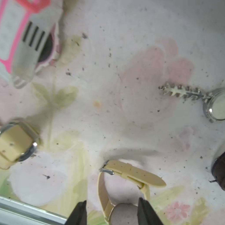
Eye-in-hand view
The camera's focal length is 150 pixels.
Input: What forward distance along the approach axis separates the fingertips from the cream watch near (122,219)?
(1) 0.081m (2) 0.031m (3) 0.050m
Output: (2)
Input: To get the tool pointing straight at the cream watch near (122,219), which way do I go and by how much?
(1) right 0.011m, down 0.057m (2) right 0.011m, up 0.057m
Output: (1)
